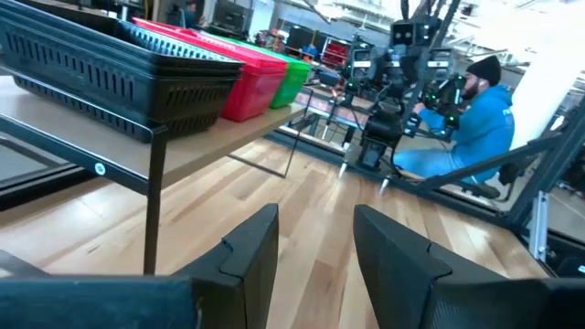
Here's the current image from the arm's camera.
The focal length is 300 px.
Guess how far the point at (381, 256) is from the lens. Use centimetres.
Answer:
8.1 centimetres
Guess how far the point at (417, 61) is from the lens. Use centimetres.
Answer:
57.9 centimetres
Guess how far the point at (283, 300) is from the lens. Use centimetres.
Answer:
31.2 centimetres
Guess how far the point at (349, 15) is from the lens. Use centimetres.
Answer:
298.5 centimetres
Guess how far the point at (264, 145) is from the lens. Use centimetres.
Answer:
74.3 centimetres
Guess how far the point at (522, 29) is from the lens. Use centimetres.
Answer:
296.3 centimetres
